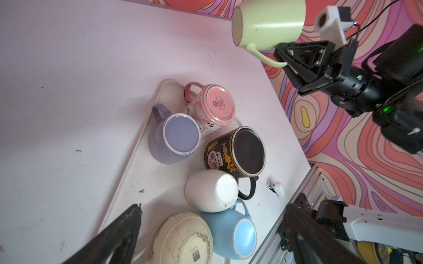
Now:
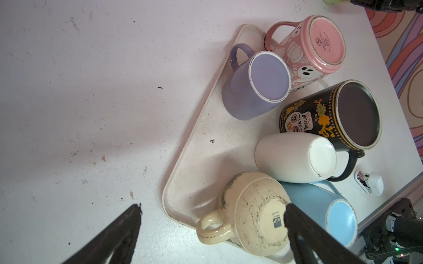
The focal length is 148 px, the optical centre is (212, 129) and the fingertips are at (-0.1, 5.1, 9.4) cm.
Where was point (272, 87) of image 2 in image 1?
[184, 141]
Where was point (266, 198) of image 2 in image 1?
[185, 238]
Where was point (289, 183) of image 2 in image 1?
[209, 213]
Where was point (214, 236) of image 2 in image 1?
out of view
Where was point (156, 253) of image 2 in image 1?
out of view
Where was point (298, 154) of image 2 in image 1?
[211, 190]
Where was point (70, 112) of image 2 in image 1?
out of view
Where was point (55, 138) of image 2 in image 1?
out of view
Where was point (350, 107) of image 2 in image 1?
[244, 145]
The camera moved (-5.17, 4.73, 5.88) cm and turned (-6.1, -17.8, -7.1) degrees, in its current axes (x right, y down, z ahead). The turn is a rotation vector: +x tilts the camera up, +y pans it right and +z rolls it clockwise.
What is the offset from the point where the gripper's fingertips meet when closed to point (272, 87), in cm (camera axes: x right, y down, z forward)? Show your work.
In image 1: (184, 141)
Lens distortion: small
Corrected for the turn = (184, 141) rotated by (6.1, 17.8, 7.1) degrees = (230, 124)
Parallax in x = 230 - 272 = -42 px
Pixels from centre = 230 - 212 = 18 px
Depth = (focal length * move right - pixels from centre * move ahead) / parallax = (148 * (-5.17) - 18 * 5.88) / (-42) = (-765.16 - 105.84) / (-42) = -871 / (-42) = 20.7 cm
Right of the camera: about 8.3 cm
Down from the camera: about -5.5 cm
Offset = (right, down, depth) - fingertips = (8.3, -5.5, 20.7) - (-0.1, 5.1, 9.4) = (8.4, -10.6, 11.3) cm
Between the fingers? no
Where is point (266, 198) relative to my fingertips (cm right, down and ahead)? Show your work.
In image 1: (185, 238)
Lens distortion: small
Corrected for the turn = (185, 238) rotated by (6.1, 17.8, 7.1) degrees = (220, 213)
Parallax in x = 220 - 266 = -46 px
Pixels from centre = 220 - 212 = 8 px
Depth = (focal length * move right - pixels from centre * move ahead) / parallax = (148 * (-5.17) - 8 * 5.88) / (-46) = (-765.16 - 47.04) / (-46) = -812.2 / (-46) = 17.7 cm
Right of the camera: about 6.5 cm
Down from the camera: about 7.7 cm
Offset = (right, down, depth) - fingertips = (6.5, 7.7, 17.7) - (-0.1, 5.1, 9.4) = (6.6, 2.6, 8.3) cm
Between the fingers? no
